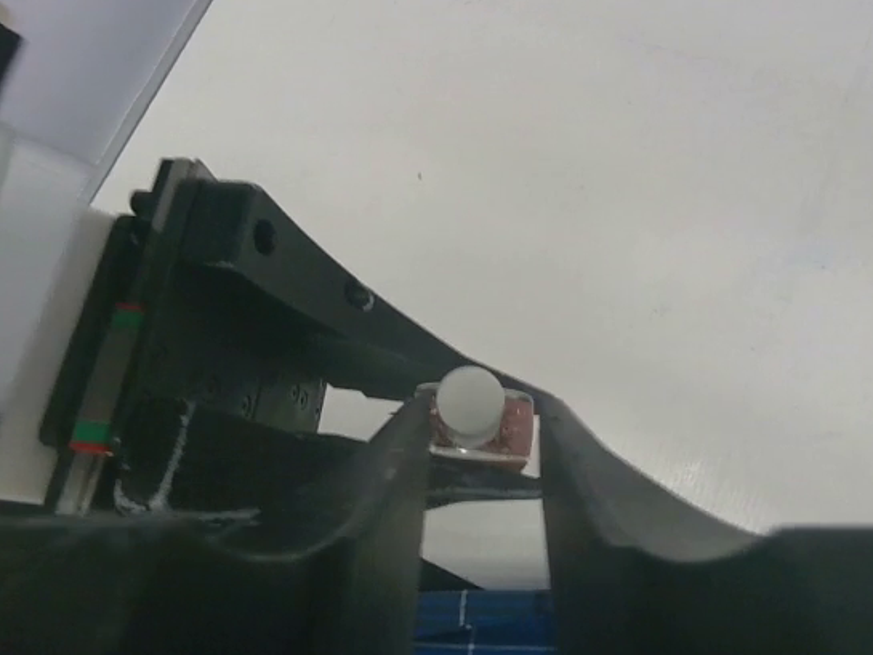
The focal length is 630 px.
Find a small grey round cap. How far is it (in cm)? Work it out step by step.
Position in the image: (471, 394)
Endpoints: (438, 407), (503, 407)
Apparent size = 503 - 438 = 65 px
True size ≈ 1.5 cm
Depth = focal length × true size / apparent size = 630 × 1.5 / 65 = 14.5 cm
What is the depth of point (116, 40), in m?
0.627
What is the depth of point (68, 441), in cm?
11.7
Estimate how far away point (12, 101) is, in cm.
56.3
